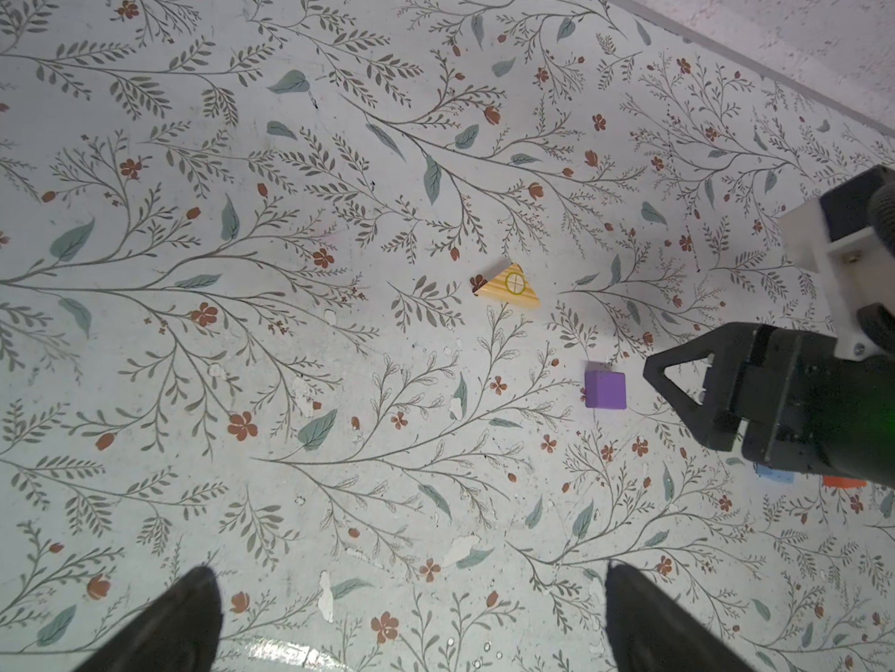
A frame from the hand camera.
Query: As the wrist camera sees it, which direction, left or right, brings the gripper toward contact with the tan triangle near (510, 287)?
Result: Right.
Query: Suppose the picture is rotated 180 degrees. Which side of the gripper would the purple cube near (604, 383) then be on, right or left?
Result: Left.
